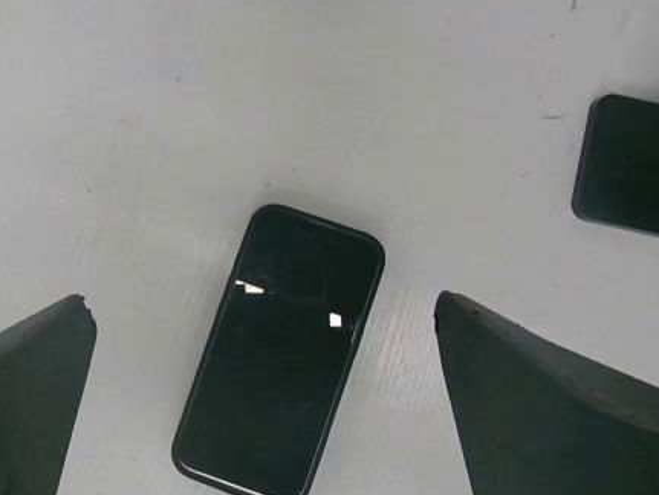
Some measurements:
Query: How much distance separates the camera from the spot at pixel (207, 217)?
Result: 32.3 centimeters, roughly.
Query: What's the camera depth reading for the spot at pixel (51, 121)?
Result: About 31.9 centimeters from the camera.
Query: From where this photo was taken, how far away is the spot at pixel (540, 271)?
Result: It's roughly 33.6 centimeters from the lens.
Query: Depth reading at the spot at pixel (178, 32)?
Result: 32.7 centimeters from the camera.
